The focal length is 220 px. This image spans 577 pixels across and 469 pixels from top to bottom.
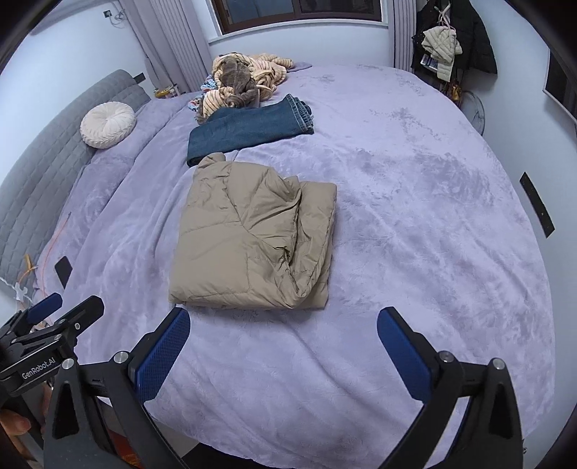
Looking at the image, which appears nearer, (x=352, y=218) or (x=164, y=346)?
(x=164, y=346)

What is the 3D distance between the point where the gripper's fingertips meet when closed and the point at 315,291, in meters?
0.217

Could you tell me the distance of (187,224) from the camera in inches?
15.48

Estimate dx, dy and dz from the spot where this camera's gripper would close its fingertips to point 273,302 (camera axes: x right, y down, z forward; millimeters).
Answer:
(-13, 41, 162)

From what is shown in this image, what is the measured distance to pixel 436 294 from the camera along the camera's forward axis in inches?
12.64

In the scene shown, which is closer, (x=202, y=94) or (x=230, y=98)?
(x=230, y=98)

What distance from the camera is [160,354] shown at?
7.8cm

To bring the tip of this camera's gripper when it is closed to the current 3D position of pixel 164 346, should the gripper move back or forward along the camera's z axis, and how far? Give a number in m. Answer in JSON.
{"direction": "back", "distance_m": 0.046}

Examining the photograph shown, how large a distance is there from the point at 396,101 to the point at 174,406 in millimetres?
1191

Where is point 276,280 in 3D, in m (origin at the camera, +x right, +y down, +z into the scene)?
(-0.008, 0.049, 0.307)

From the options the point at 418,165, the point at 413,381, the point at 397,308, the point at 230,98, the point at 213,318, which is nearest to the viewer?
the point at 413,381

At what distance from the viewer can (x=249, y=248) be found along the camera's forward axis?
1.098 ft

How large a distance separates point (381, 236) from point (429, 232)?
0.371 ft

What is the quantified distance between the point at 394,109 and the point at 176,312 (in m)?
0.949

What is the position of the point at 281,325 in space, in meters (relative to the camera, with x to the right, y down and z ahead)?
(-0.002, 0.136, 0.356)

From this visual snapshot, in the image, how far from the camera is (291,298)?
0.282 metres

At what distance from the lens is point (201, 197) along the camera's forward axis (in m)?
0.410

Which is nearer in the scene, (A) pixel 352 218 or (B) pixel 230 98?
(A) pixel 352 218

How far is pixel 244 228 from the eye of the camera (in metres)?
0.355

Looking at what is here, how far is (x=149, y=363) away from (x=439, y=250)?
472mm

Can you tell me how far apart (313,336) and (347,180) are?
0.349 m

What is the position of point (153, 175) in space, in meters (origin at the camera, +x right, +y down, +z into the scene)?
(-0.454, -0.246, 0.659)

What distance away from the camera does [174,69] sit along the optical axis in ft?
4.664

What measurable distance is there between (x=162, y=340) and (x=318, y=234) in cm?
29.2

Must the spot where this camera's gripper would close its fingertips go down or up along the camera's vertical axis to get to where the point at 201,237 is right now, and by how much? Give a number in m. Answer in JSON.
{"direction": "up", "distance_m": 0.050}

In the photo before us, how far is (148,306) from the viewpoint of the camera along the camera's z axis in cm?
41.6

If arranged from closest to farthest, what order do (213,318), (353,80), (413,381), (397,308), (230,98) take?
(413,381), (397,308), (213,318), (230,98), (353,80)
